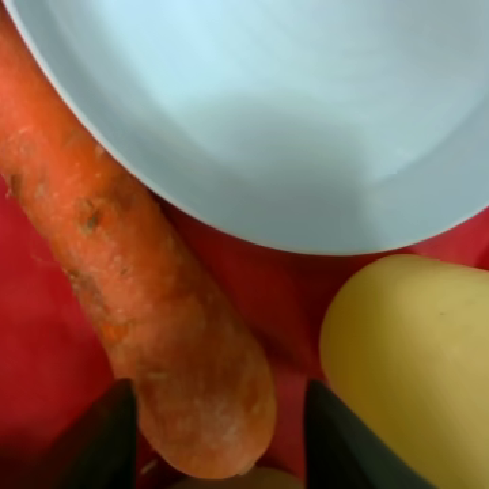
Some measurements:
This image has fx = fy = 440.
how far is the hand from the pale blue plate at [333, 122] at the finger tips
[A] 17.4 centimetres
[B] 8.8 centimetres
[C] 4.5 centimetres
[B] 8.8 centimetres
